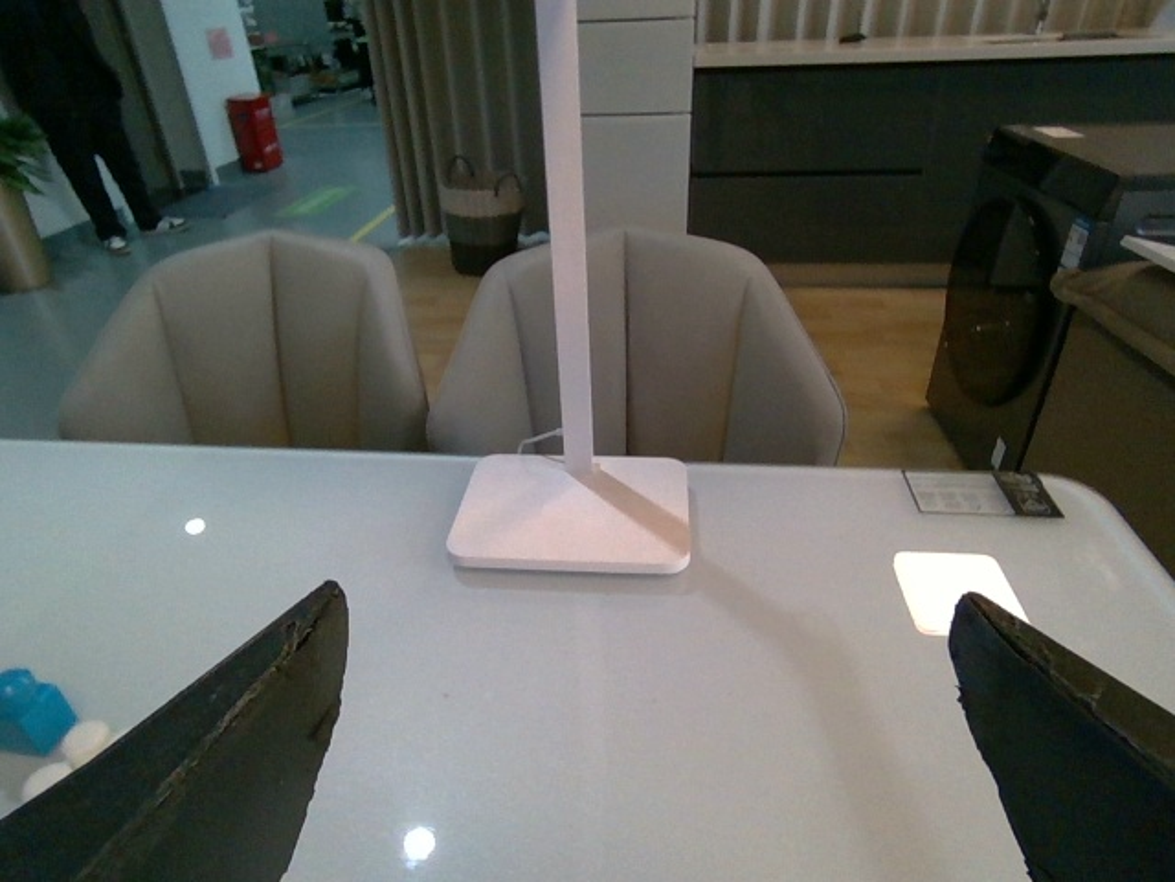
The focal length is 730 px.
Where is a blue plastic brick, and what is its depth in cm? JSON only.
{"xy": [39, 715], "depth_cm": 48.1}
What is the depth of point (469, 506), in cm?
72.4
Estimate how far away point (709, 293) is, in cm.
90.3
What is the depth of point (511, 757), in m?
0.503
